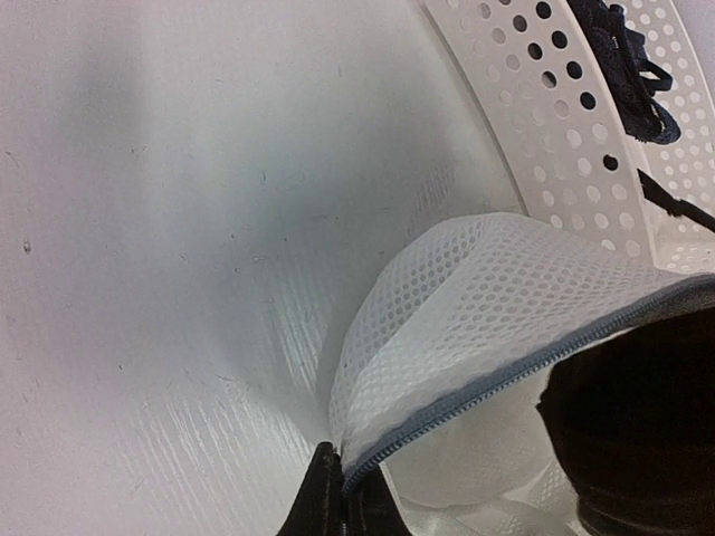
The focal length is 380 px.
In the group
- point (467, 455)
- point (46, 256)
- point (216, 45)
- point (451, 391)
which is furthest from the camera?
point (467, 455)

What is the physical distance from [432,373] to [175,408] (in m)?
0.120

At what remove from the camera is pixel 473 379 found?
7.2 cm

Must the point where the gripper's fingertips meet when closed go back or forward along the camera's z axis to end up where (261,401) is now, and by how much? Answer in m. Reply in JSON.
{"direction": "forward", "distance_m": 0.066}

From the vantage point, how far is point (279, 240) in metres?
0.160

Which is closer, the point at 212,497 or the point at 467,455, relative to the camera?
the point at 212,497

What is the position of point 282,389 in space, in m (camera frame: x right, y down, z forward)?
(-0.030, 0.057, 0.163)

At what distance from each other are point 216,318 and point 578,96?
0.183 metres

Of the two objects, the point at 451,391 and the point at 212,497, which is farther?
the point at 212,497

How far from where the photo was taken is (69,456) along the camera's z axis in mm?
127

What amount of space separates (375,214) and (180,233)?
0.286 ft

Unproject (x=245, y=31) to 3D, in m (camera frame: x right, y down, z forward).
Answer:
(-0.047, -0.106, 0.149)

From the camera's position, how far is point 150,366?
14.2cm

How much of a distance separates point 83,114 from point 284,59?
0.306ft

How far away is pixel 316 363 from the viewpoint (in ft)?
0.551

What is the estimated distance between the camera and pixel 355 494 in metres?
0.070

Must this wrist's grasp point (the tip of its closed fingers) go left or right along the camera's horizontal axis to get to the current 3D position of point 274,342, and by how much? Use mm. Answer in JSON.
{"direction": "left", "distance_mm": 31}

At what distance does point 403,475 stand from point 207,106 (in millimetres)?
197

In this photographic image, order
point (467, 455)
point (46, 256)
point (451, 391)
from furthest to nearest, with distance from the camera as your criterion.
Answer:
point (467, 455) → point (46, 256) → point (451, 391)

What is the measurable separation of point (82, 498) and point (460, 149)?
0.867ft

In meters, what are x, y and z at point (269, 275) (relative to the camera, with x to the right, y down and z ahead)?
(-0.033, 0.006, 0.159)

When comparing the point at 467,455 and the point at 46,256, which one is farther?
the point at 467,455

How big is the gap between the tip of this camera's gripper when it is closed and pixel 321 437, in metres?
0.084

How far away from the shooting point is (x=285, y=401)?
164 millimetres

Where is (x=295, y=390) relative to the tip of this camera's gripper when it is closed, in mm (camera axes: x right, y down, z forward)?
(-23, 5, 72)

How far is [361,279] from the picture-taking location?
0.174 meters

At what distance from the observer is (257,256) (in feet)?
0.515
